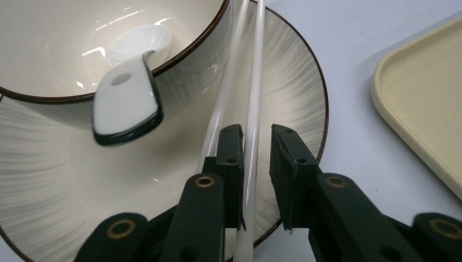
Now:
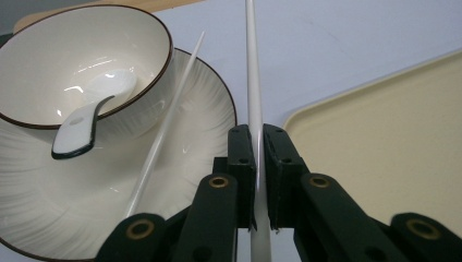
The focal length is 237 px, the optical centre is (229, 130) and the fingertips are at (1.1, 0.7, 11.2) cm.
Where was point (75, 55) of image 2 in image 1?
[90, 5]
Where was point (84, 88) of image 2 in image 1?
[107, 51]
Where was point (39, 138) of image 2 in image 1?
[61, 119]
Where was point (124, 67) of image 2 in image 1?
[154, 19]
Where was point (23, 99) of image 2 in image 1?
[30, 67]
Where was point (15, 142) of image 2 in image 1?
[31, 132]
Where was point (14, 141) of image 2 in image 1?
[29, 130]
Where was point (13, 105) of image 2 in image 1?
[18, 75]
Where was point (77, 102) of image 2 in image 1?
[101, 68]
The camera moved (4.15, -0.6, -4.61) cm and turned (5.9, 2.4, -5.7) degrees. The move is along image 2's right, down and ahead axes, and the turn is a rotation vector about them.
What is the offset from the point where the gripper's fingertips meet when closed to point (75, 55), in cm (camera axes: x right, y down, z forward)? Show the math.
Match in image 1: (90, 5)
Lens distortion: small
Corrected for the turn = (90, 5) rotated by (-5.9, -2.4, 5.7) degrees = (96, 19)
Parallax in y = 19 - 55 = -36 px
Pixels from centre = 19 - 130 = -111 px
Depth = (focal length * move down - pixels from centre * move ahead) / parallax = (237 * (-0.6) - (-111) * (-4.61)) / (-36) = (-142.2 - 511.71) / (-36) = -653.91 / (-36) = 18.2 cm
Right of the camera ~ -12.0 cm
Down from the camera ~ -5.9 cm
From the fingertips = (right, down, depth) - fingertips = (-12.0, -5.9, 18.2) - (1.1, 0.7, 11.2) = (-13.1, -6.6, 7.0) cm
Would the fingertips close on that exact spot? no
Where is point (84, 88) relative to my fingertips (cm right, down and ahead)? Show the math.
Match in image 1: (107, 51)
Lens distortion: small
Corrected for the turn = (107, 51) rotated by (-5.9, -2.4, 5.7) degrees = (105, 64)
Parallax in y = 64 - 88 = -24 px
Pixels from centre = 64 - 130 = -66 px
Depth = (focal length * move down - pixels from centre * move ahead) / parallax = (237 * (-0.6) - (-66) * (-4.61)) / (-24) = (-142.2 - 304.26) / (-24) = -446.46 / (-24) = 18.6 cm
Right of the camera ~ -11.6 cm
Down from the camera ~ -3.3 cm
From the fingertips = (right, down, depth) - fingertips = (-11.6, -3.3, 18.6) - (1.1, 0.7, 11.2) = (-12.7, -4.0, 7.4) cm
Would the fingertips close on that exact spot? no
